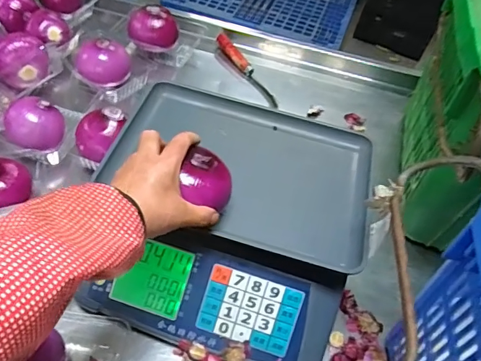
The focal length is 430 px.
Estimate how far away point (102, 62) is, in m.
0.769
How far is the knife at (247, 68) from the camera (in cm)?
87.5
